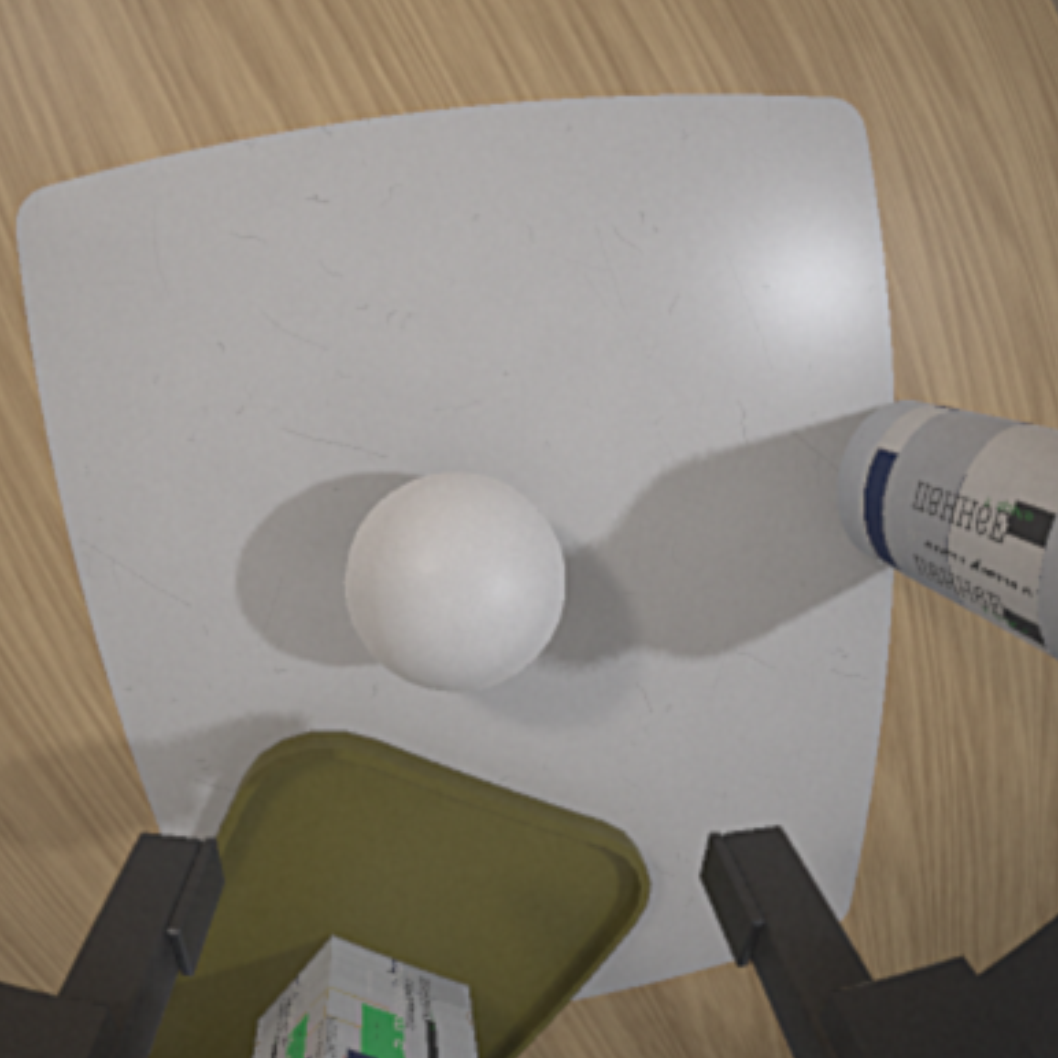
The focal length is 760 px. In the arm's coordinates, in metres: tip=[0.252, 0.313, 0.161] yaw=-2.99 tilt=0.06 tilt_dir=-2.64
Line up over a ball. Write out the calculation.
Ball: at (456, 582)
Spot straight below the gripper: (439, 690)
Error right in the picture ≈ 0.002 m
Error up in the picture ≈ 0.036 m
Picture right, in the arm's axes = (cos(yaw), sin(yaw)) = (cos(-2.99), sin(-2.99)) = (-0.989, -0.151)
Picture up, in the arm's axes = (-sin(yaw), cos(yaw)) = (0.151, -0.989)
Move = error right × picture right + error up × picture up = 0.002 × (-0.989, -0.151) + 0.036 × (0.151, -0.989) = (0.003, -0.036) m
Goal = tip + move = (0.252, 0.313) + (0.003, -0.036) = (0.255, 0.277) m
Distance to move = √(0.003² + (-0.036)²) = 0.036 m
Lined up to begin with (within 0.02 m)? 0.036 ≥ 0.02, so no
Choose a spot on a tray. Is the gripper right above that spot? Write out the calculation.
Tray: at (398, 897)
Spot straight below the gripper: (439, 690)
Error right in the picture ≈ -0.013 m
Error up in the picture ≈ -0.104 m
Picture right, in the arm's axes = (cos(yaw), sin(yaw)) = (cos(-2.99), sin(-2.99)) = (-0.989, -0.151)
Picture up, in the arm's axes = (-sin(yaw), cos(yaw)) = (0.151, -0.989)
Move = error right × picture right + error up × picture up = -0.013 × (-0.989, -0.151) + (-0.104) × (0.151, -0.989) = (-0.003, 0.105) m
Goal = tip + move = (0.252, 0.313) + (-0.003, 0.105) = (0.249, 0.418) m
Distance to move = √((-0.003)² + 0.105²) = 0.105 m
Lined up (within 0.02 m)? 0.105 ≥ 0.02, so no
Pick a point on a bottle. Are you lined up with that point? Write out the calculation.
Bottle: at (1040, 535)
Spot straight below the gripper: (439, 690)
Error right in the picture ≈ 0.133 m
Error up in the picture ≈ 0.051 m
Picture right, in the arm's axes = (cos(yaw), sin(yaw)) = (cos(-2.99), sin(-2.99)) = (-0.989, -0.151)
Picture up, in the arm's axes = (-sin(yaw), cos(yaw)) = (0.151, -0.989)
Move = error right × picture right + error up × picture up = 0.133 × (-0.989, -0.151) + 0.051 × (0.151, -0.989) = (-0.124, -0.071) m
Goal = tip + move = (0.252, 0.313) + (-0.124, -0.071) = (0.128, 0.242) m
Distance to move = √((-0.124)² + (-0.071)²) = 0.143 m
Lined up (within 0.02 m)? 0.143 ≥ 0.02, so no
